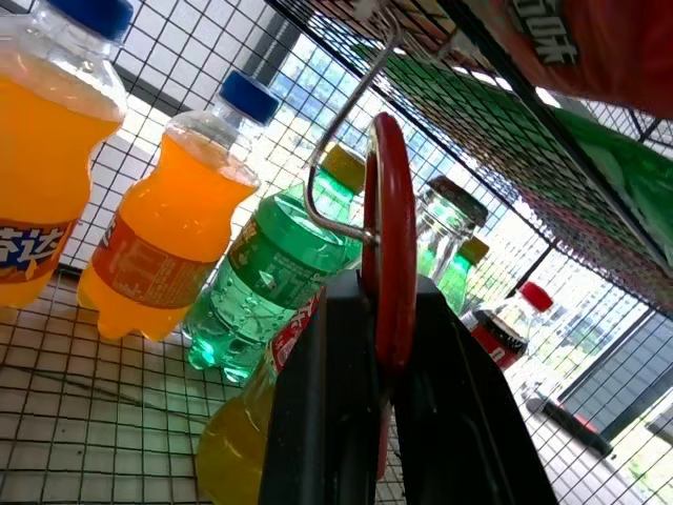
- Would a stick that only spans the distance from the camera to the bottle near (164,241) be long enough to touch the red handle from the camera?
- yes
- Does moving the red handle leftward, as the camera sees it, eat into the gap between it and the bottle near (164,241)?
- yes
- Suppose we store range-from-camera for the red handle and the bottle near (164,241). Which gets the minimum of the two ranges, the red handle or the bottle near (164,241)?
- the red handle
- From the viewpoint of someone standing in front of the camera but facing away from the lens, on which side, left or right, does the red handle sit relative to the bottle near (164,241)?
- right
